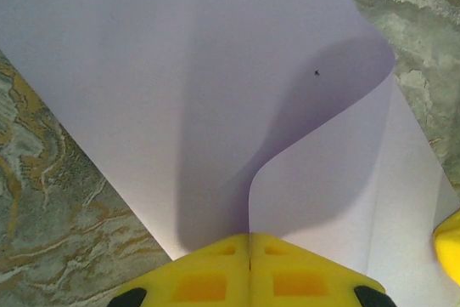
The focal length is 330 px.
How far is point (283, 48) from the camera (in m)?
0.105
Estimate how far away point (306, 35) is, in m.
0.108
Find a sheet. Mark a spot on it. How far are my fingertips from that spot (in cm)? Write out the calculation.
Where the fingertips would meet: pixel (247, 252), depth ≈ 9.3 cm
Sheet: pixel (171, 50), depth ≈ 9.3 cm
Ahead = object depth − fingertip depth = 9.3 − 9.3 = 0.0 cm
Right of the fingertips ≈ -2.1 cm
Down from the fingertips ≈ -5.6 cm
Total distance = √(ahead² + right² + down²) = √(0.0² + (-2.1)² + (-5.6)²) = 6.0 cm
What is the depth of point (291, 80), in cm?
10.5
